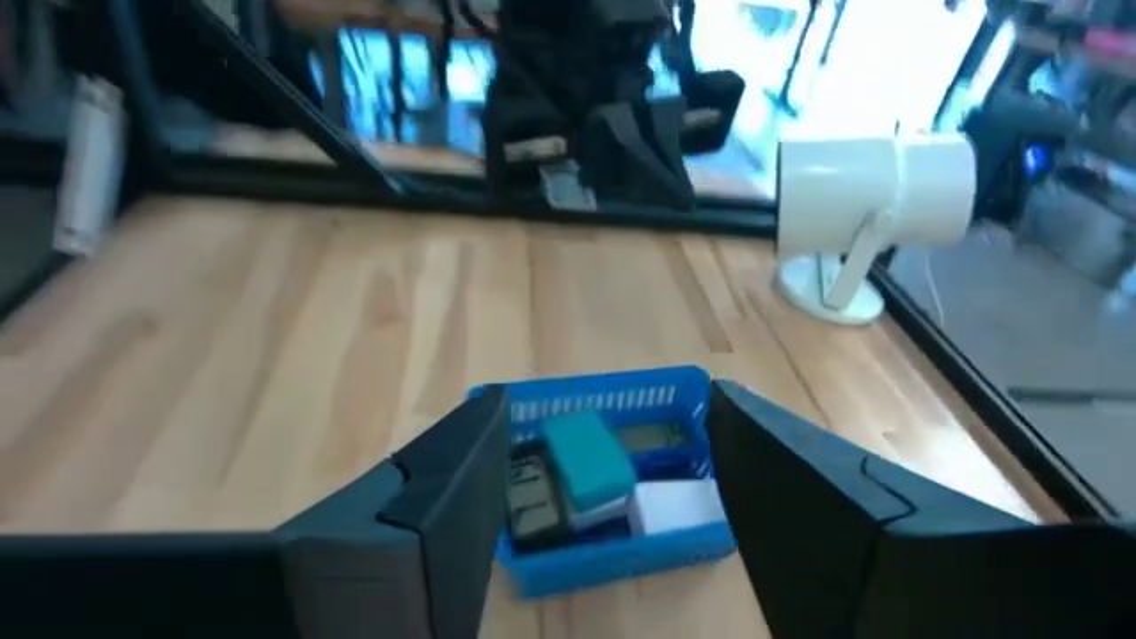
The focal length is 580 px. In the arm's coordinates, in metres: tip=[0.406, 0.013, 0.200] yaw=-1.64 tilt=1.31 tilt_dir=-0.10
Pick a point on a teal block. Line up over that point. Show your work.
Teal block: pixel (586, 465)
Where the gripper would land: below the picture
Offset right in the picture ≈ 0.016 m
Offset up in the picture ≈ 0.127 m
Picture right, in the arm's axes = (cos(yaw), sin(yaw)) = (cos(-1.64), sin(-1.64)) = (-0.069, -0.998)
Picture up, in the arm's axes = (-sin(yaw), cos(yaw)) = (0.998, -0.069)
Move = offset right * picture right + offset up * picture up = 0.016 * (-0.069, -0.998) + 0.127 * (0.998, -0.069) = (0.126, -0.025) m
Goal = tip + move = (0.406, 0.013) + (0.126, -0.025) = (0.532, -0.012) m
Length of the move = sqrt(0.126^2 + (-0.025)^2) = 0.128 m
Lined up before the move (within 0.02 m)? 0.128 >= 0.02, so no
